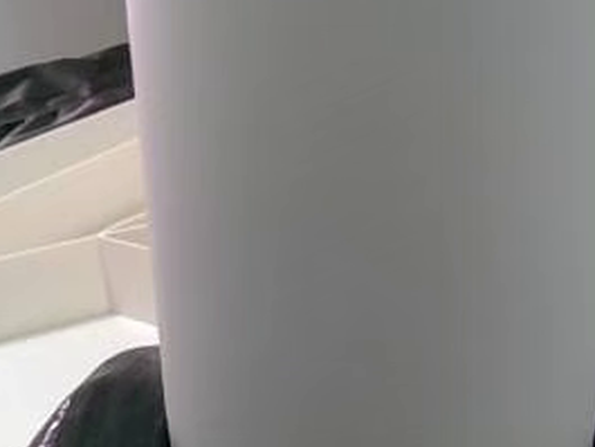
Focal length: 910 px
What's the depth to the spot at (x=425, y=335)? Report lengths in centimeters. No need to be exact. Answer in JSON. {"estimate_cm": 6}
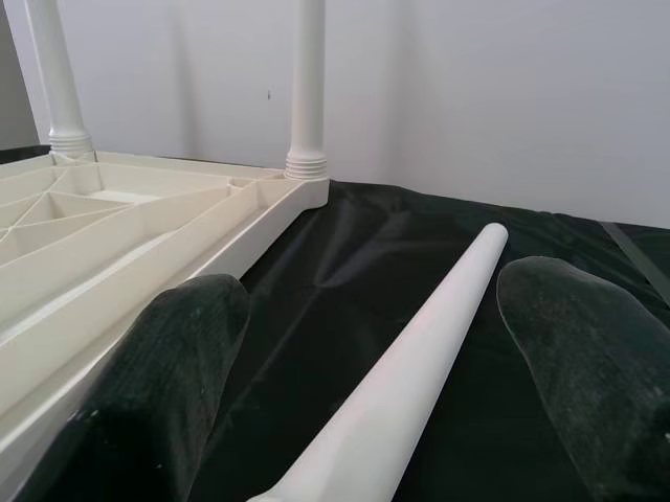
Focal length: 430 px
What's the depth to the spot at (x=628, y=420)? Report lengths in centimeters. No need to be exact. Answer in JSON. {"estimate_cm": 6}
